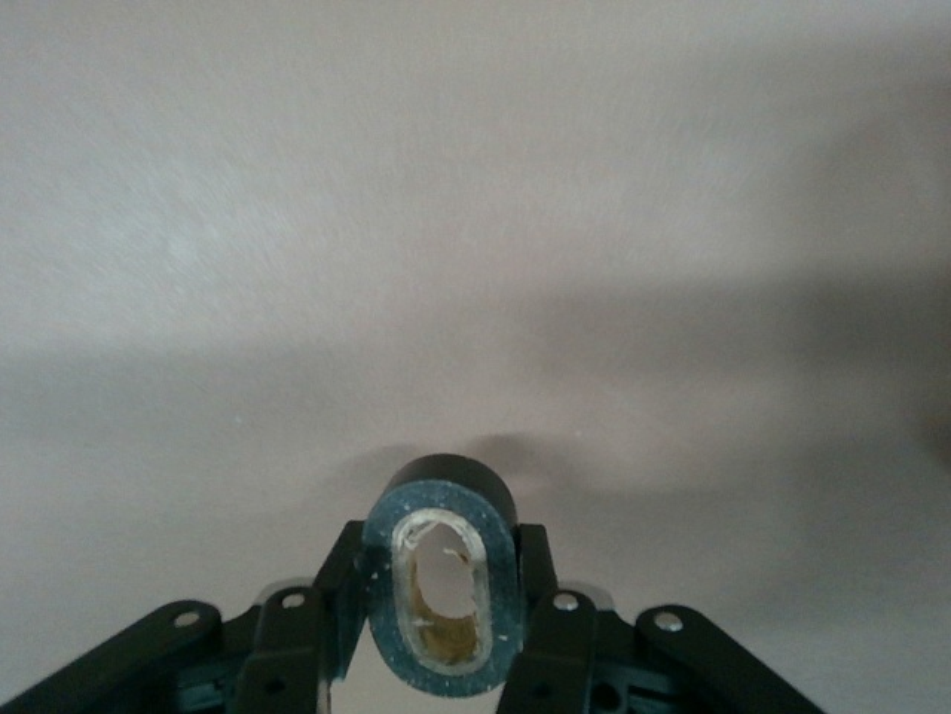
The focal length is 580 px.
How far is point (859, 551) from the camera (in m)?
0.18
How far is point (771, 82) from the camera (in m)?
0.16
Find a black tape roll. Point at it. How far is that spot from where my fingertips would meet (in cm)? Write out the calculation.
Where the fingertips would meet: at (444, 581), depth ≈ 16.4 cm
Black tape roll: at (443, 655), depth ≈ 14.3 cm
Forward = object depth - fingertip depth = 14.3 - 16.4 = -2.1 cm
Right of the fingertips ≈ 0.1 cm
Down from the fingertips ≈ 1.1 cm
Total distance = √(forward² + right² + down²) = √((-2.1)² + 0.1² + 1.1²) = 2.4 cm
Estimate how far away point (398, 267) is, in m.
0.17
